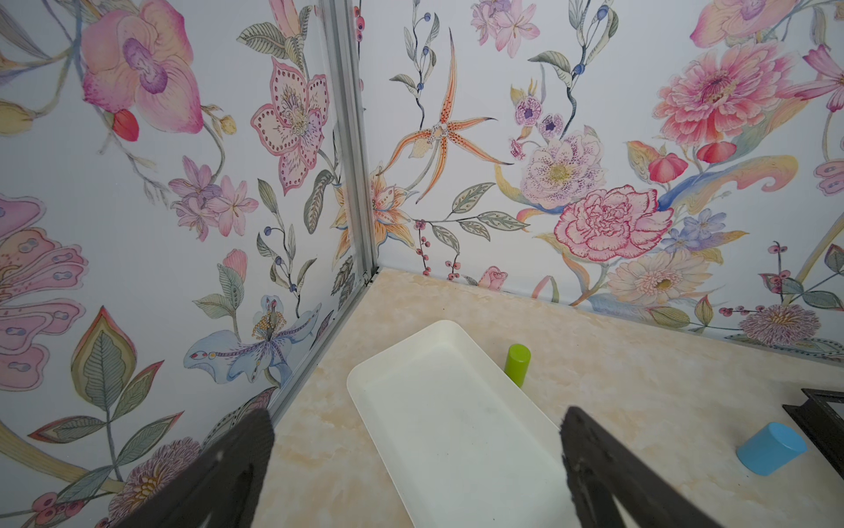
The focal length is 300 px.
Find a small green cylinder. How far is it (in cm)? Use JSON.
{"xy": [517, 364], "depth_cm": 40.0}
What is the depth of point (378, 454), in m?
0.360
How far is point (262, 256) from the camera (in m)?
0.399
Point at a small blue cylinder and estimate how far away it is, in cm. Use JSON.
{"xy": [757, 452], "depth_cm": 33.7}
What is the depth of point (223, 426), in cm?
38.3
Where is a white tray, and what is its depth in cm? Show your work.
Position in the image: (467, 442)
Endpoints: (392, 480), (538, 408)
Size in pixels = sqrt((538 - 392)**2 + (480 - 408)**2) = 163 px
Actual size ~ 19.1 cm
Distance from the camera = focal length * actual size / size in pixels = 300 * 19.1 / 163 = 35.2 cm
